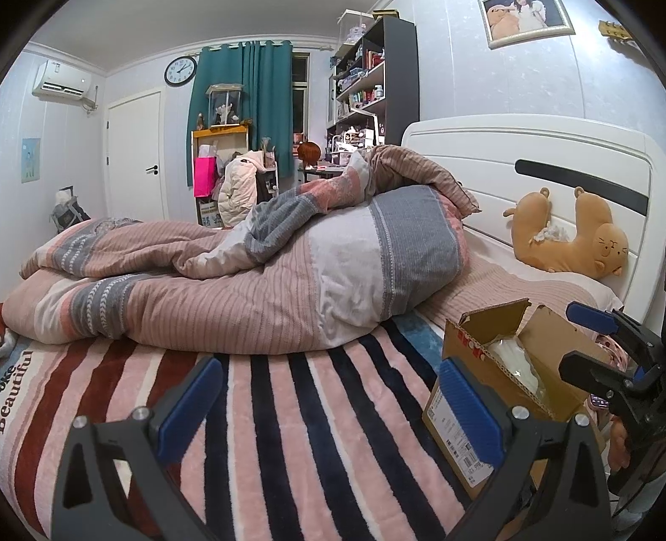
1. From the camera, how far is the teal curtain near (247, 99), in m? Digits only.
2.312
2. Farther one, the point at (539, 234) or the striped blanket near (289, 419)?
point at (539, 234)
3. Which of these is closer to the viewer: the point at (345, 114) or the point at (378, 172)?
point at (378, 172)
